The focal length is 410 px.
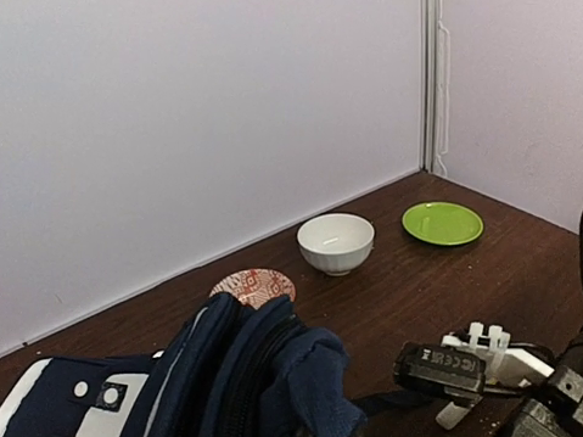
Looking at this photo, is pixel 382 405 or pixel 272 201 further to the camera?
pixel 272 201

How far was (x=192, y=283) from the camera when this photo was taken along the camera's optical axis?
68.1cm

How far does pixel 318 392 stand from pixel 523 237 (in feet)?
2.361

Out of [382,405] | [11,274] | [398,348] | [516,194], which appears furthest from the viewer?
[516,194]

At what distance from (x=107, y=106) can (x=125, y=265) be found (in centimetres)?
26.6

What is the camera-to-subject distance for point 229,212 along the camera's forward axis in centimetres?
74.4

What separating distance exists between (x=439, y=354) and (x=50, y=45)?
0.591 m

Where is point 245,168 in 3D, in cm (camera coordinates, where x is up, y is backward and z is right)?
(8.9, -73.1, -8.3)

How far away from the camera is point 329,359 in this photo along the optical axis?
107 millimetres

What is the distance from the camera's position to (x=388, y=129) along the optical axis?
35.74 inches

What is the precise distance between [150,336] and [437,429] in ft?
1.367

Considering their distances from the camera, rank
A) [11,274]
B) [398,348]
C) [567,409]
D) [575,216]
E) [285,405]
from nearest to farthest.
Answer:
[285,405]
[567,409]
[398,348]
[11,274]
[575,216]

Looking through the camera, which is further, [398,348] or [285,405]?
[398,348]

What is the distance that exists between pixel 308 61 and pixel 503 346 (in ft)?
2.111

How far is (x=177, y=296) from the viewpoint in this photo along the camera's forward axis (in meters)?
0.650

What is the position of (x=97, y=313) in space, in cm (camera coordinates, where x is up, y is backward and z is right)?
(-15.6, -62.9, -32.8)

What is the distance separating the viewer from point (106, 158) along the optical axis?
1.910 ft

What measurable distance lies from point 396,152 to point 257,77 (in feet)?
1.375

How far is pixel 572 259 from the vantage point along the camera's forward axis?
1.964 feet

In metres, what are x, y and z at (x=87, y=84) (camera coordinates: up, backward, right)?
(0.194, -0.526, -0.298)

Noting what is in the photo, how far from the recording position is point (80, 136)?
1.797ft

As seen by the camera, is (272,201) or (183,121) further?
(272,201)

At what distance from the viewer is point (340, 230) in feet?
2.230
